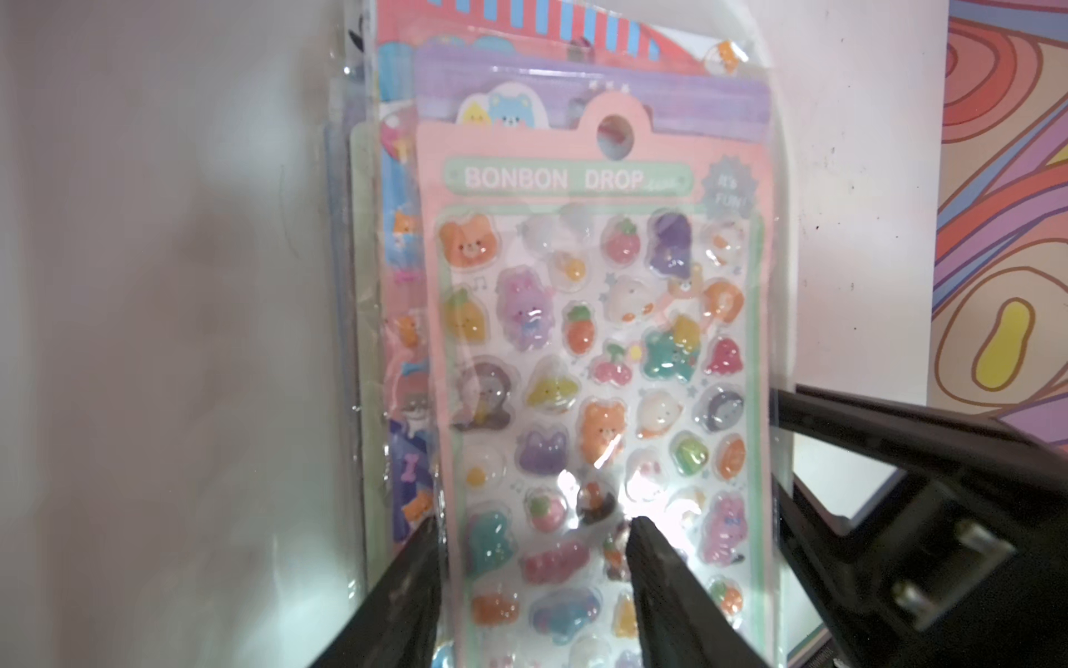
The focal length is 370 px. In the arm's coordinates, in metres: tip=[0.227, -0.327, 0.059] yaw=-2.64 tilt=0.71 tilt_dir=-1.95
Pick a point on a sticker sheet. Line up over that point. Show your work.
Sticker sheet: pixel (595, 235)
Spot straight below the gripper: (523, 529)
Gap right in the picture ≈ 0.016 m
Gap up in the picture ≈ 0.073 m
Picture right, in the arm's axes = (cos(yaw), sin(yaw)) = (cos(-2.64), sin(-2.64)) = (-0.877, -0.481)
Picture up, in the arm's axes = (-sin(yaw), cos(yaw)) = (0.481, -0.877)
Move = gap right × picture right + gap up × picture up = 0.016 × (-0.877, -0.481) + 0.073 × (0.481, -0.877) = (0.021, -0.072) m
New position = tip + move = (0.227, -0.327) + (0.021, -0.072) = (0.248, -0.399) m
Length of the move = √(0.021² + (-0.072)²) = 0.075 m
Lined up before moving (within 0.02 m)? 0.075 ≥ 0.02, so no
